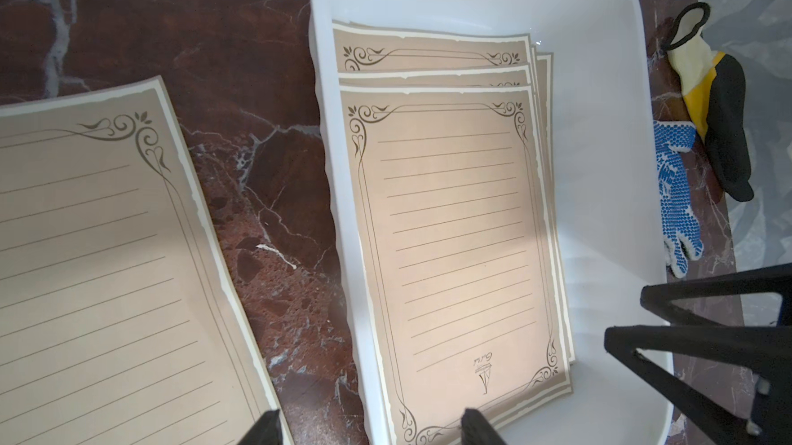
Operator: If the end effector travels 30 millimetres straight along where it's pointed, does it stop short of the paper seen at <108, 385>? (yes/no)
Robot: yes
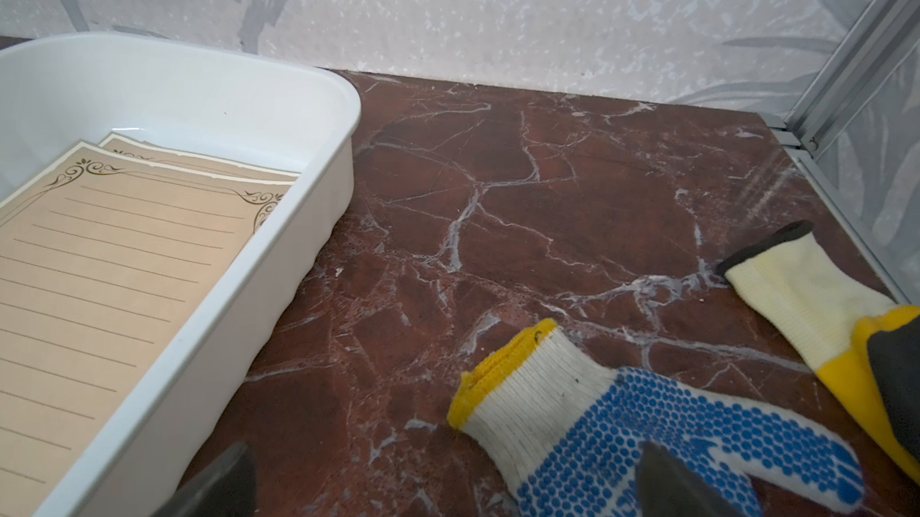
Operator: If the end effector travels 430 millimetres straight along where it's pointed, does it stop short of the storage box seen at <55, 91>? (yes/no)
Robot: no
